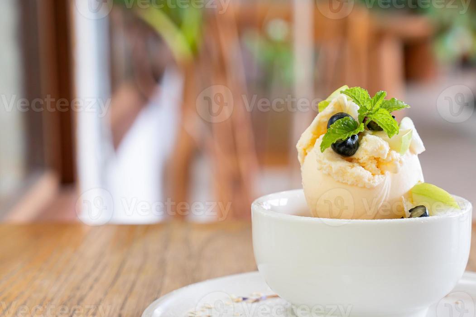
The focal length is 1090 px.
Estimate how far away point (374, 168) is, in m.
0.58
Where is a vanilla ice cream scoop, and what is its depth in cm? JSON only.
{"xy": [359, 170], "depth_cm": 57.3}
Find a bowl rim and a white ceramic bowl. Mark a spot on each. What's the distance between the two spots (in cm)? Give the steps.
Bowl rim: at (348, 222), depth ≈ 54.7 cm
White ceramic bowl: at (357, 261), depth ≈ 55.1 cm
Difference in the image plane ≈ 2.0 cm
Depth difference = 55.1 - 54.7 = 0.4 cm
Distance = sqrt(difference in the image plane^2 + depth difference^2) = sqrt(2.0^2 + 0.4^2) = 2.0 cm
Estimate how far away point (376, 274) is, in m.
0.55
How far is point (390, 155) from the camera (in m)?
0.58
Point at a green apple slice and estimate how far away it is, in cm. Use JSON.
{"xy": [432, 198], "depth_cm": 58.0}
